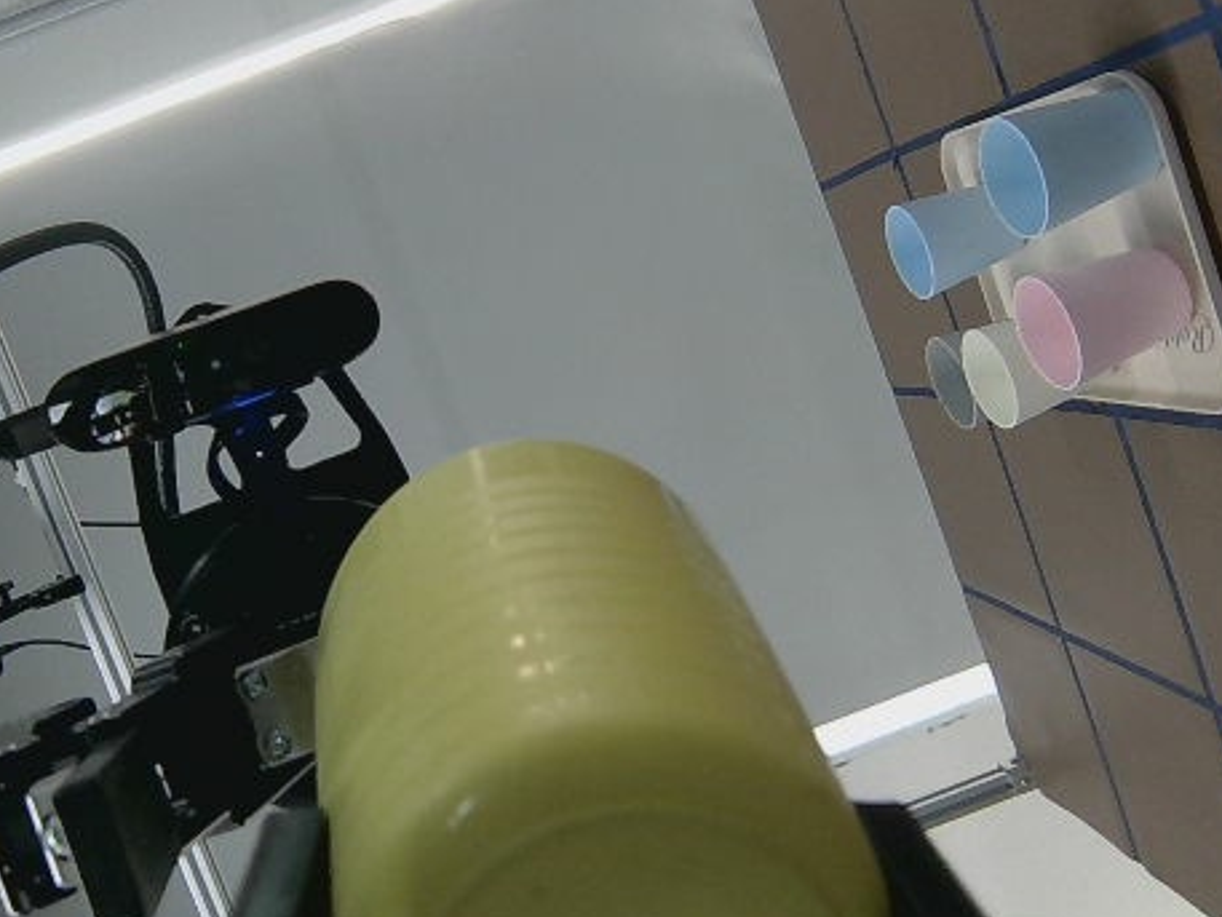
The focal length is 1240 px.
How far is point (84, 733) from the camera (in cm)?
22.9
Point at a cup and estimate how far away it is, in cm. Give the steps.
Pixel: (1086, 319)
Edges: (1092, 263), (1117, 364)
Apparent span = sqrt((1117 - 1092)^2 + (364 - 263)^2) = 104 px
Real span: about 6.6 cm
Depth = focal length * real span / apparent span = 1240 * 6.6 / 104 = 78.7 cm
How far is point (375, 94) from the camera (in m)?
2.536
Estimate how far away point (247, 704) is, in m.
0.247
